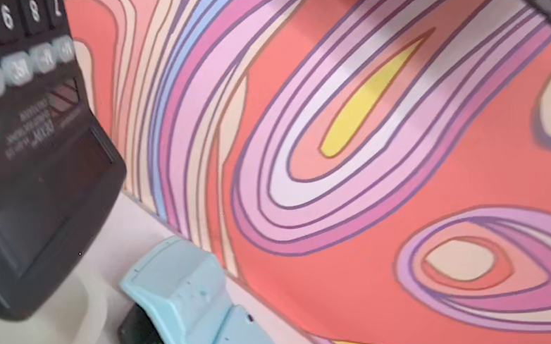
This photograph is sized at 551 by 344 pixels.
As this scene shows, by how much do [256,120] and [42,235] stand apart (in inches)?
17.67

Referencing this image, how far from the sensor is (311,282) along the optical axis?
0.66 metres

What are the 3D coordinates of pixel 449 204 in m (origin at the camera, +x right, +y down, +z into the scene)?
(0.180, 0.036, 0.613)

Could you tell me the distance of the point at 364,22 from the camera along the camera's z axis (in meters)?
0.54

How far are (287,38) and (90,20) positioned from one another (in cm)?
22.5

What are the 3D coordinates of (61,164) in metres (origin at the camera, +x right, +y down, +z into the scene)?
(-0.080, -0.003, 0.166)

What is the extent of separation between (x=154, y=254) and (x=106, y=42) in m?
0.26

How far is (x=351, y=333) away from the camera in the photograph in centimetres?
68.2

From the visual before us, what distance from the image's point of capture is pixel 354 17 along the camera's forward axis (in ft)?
1.77

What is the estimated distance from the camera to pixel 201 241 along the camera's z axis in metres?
0.64

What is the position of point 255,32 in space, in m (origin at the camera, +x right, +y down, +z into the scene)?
(-0.027, -0.141, 0.545)

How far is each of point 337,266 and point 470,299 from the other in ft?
0.49

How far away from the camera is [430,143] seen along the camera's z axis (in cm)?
58.8

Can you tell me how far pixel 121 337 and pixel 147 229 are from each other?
193mm

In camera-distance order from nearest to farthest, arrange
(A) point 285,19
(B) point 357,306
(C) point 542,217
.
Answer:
(A) point 285,19 < (C) point 542,217 < (B) point 357,306

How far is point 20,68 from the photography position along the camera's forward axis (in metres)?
0.14

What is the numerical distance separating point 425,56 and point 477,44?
0.142 ft

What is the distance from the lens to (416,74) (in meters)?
0.56

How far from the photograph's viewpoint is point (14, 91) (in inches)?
5.58

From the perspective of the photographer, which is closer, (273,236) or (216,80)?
(216,80)

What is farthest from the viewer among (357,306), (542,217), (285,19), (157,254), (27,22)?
(357,306)

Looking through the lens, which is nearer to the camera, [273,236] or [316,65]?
[316,65]

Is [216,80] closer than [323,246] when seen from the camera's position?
Yes
